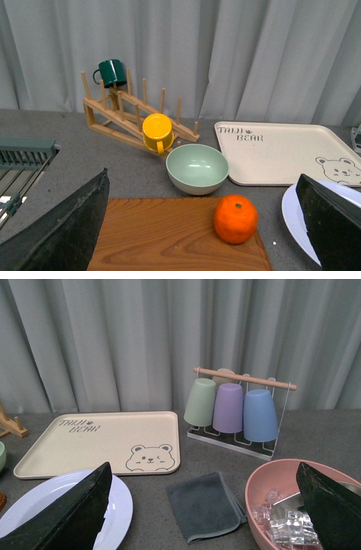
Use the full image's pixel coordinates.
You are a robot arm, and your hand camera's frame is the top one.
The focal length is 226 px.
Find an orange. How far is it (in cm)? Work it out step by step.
Location: (235, 218)
Endpoints: (235, 194), (235, 244)
Span in the image = 244 − 194 = 50 px
Real span ≈ 7.9 cm
Depth = focal length × real span ÷ span in the image = 226 × 7.9 ÷ 50 = 35.7 cm
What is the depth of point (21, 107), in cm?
77.4
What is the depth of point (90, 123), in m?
0.668
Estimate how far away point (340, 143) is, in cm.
69.5
